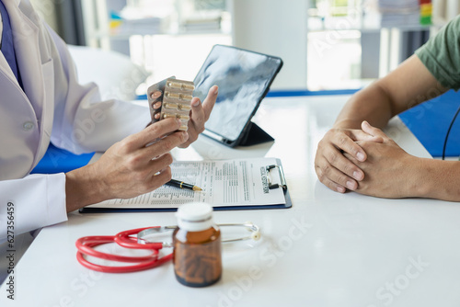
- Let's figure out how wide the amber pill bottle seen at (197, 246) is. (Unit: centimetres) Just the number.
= 5.2
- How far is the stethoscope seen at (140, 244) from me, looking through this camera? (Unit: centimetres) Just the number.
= 91.8
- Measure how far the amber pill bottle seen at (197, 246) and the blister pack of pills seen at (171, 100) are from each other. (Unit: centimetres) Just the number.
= 23.7
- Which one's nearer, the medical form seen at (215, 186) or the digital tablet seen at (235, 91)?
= medical form
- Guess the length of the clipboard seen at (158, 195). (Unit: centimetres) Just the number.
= 30.4
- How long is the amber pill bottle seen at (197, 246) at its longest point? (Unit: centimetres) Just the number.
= 9.5
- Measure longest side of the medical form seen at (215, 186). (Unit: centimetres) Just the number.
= 28.8
